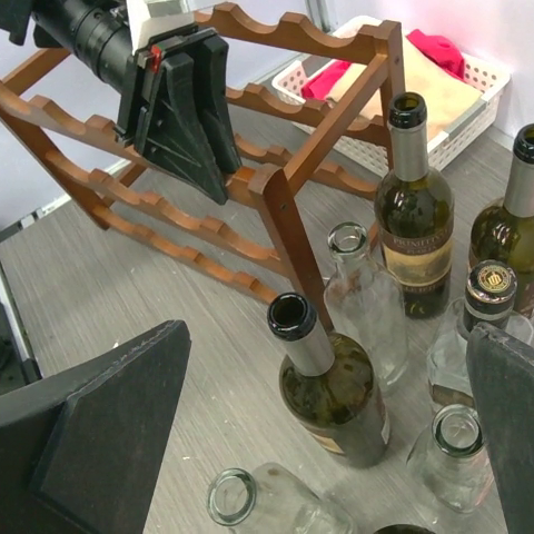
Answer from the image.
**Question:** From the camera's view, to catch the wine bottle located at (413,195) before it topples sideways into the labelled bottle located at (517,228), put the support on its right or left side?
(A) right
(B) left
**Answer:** A

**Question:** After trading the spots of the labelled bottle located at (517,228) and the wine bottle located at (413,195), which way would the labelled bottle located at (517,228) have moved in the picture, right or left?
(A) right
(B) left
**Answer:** B

